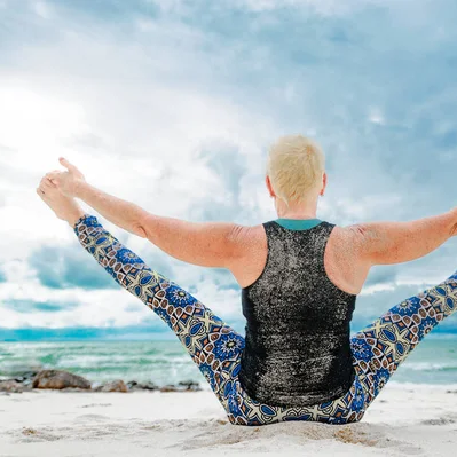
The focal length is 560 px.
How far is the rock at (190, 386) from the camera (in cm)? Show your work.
Edges: (177, 385), (200, 385)
Actual span: about 35.3 cm
Span in pixels = 200 - 177 = 23 px
Depth = focal length * actual span / span in pixels = 560 * 35.3 / 23 = 859.5 cm
